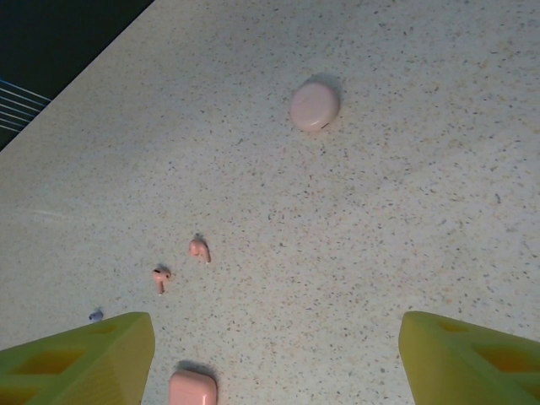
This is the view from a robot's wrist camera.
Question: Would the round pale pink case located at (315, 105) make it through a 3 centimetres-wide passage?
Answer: nope

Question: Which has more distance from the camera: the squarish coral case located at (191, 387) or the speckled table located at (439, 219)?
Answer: the squarish coral case

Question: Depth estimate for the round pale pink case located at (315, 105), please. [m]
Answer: 0.318 metres

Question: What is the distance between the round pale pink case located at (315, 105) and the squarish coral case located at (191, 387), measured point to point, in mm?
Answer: 316 millimetres

